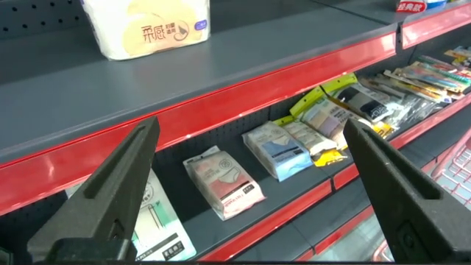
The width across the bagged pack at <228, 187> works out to 13 centimetres.
